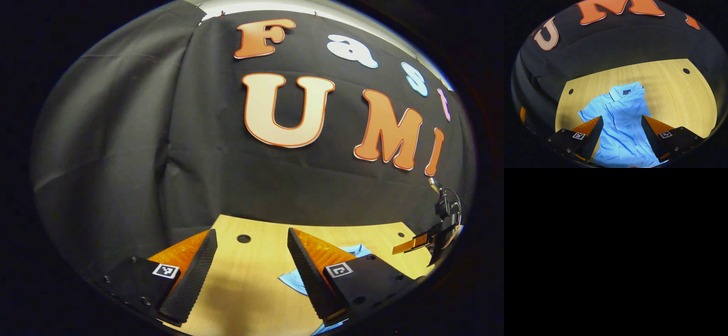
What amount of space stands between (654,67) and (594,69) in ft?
1.391

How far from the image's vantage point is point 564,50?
31.6 cm

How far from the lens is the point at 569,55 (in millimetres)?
358

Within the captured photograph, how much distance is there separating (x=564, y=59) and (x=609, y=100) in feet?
1.335

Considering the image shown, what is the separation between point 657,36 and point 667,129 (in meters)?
0.437

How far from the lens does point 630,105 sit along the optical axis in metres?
0.324

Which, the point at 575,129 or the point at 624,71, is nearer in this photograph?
the point at 575,129

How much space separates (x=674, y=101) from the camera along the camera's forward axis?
0.261 m

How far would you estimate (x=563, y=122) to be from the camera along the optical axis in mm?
358

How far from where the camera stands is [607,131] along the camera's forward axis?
26.7 cm

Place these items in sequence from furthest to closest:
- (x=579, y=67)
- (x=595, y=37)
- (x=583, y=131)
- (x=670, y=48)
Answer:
(x=579, y=67) > (x=670, y=48) > (x=595, y=37) > (x=583, y=131)

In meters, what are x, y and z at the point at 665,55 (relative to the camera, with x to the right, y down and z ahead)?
(0.343, -0.228, 0.404)

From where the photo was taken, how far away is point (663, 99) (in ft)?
0.953

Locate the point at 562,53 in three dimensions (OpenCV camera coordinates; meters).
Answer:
(-0.330, -0.213, 0.326)

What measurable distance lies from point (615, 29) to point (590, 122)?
388 mm

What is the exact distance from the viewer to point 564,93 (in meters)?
0.536

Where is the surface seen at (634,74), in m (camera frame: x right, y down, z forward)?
(0.113, -0.067, 0.447)

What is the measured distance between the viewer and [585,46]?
33.1cm

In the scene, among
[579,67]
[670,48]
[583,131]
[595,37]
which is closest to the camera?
[583,131]

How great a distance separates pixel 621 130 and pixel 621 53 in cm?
45.1

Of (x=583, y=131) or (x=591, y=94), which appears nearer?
(x=583, y=131)

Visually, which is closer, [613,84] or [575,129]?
[575,129]

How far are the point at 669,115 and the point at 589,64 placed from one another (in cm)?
55.9
